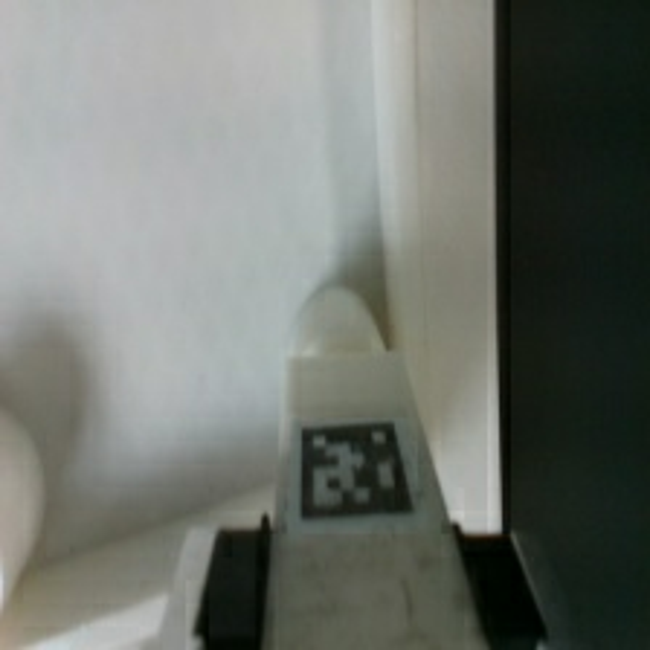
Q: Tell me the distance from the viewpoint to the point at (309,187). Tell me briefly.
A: Estimated at 144 millimeters.
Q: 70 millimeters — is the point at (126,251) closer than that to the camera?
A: no
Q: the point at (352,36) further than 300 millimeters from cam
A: no
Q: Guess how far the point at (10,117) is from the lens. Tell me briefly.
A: Close to 132 millimeters.
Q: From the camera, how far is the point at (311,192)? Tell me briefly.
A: Depth: 145 millimeters.
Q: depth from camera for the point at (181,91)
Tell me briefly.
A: Looks like 135 millimeters.
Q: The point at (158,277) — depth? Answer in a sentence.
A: The depth is 144 millimeters.
